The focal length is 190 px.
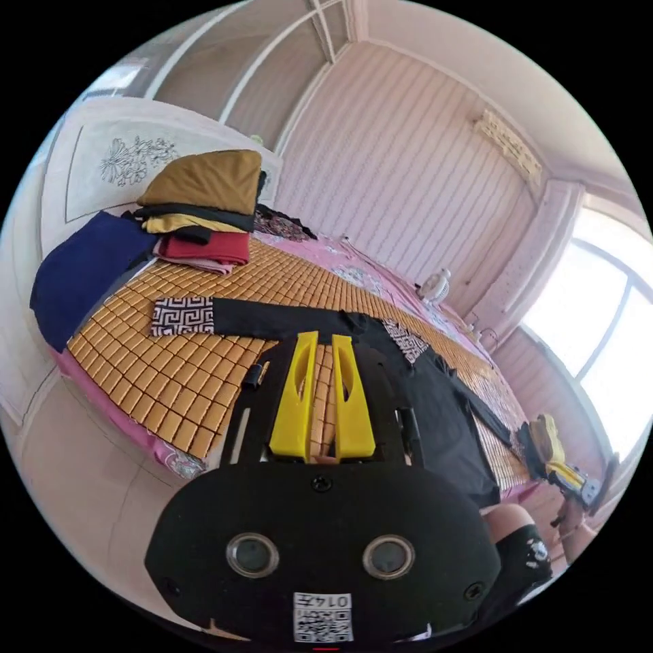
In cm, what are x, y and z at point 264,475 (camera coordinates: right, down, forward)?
(-1.9, 4.3, 4.7)

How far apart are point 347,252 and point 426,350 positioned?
1.251 meters

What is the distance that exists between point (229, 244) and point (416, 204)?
2.081 meters

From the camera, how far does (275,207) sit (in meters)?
1.946

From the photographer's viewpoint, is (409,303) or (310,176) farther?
(310,176)

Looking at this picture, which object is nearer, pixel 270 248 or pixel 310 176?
pixel 270 248

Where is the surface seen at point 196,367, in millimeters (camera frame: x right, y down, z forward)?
(-243, 63, 304)

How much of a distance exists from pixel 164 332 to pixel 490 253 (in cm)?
302.2

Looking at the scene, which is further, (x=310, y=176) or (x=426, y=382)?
(x=310, y=176)

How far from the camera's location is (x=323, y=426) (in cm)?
33.4

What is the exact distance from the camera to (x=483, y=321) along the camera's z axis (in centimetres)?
201.1

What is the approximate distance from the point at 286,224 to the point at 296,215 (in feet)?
3.157

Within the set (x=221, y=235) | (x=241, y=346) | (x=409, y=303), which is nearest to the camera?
(x=241, y=346)

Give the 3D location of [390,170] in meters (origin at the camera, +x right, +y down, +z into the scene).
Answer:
(0.655, -1.722, 1.531)

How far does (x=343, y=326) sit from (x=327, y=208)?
1.898 meters

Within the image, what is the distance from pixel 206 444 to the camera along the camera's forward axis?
0.223 metres

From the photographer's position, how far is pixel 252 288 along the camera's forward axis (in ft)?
1.907

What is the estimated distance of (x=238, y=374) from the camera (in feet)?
1.106

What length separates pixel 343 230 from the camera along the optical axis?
6.759 feet

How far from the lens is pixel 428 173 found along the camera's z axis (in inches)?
57.18

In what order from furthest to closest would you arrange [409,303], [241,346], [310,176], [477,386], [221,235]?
[310,176]
[409,303]
[477,386]
[221,235]
[241,346]

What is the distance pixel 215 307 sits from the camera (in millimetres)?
426

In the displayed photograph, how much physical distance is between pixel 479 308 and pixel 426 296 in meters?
1.406
